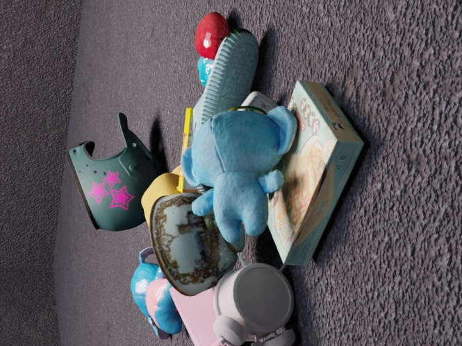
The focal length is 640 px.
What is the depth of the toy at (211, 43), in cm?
113.1
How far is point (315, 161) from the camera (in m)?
0.798
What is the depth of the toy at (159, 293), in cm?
138.0
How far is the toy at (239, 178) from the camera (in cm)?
83.5
